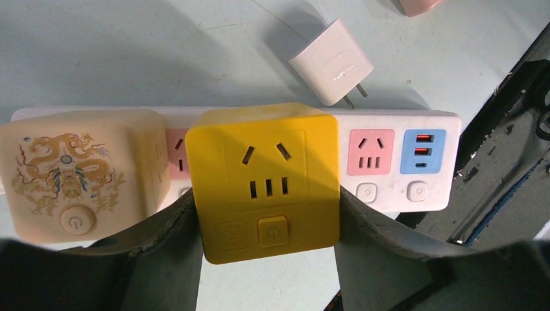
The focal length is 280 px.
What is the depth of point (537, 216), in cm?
27.1
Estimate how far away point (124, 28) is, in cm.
18.6
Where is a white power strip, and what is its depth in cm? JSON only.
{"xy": [395, 168], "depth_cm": 20.7}
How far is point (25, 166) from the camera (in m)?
0.115
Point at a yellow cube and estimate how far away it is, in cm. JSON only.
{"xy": [262, 148], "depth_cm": 10.6}
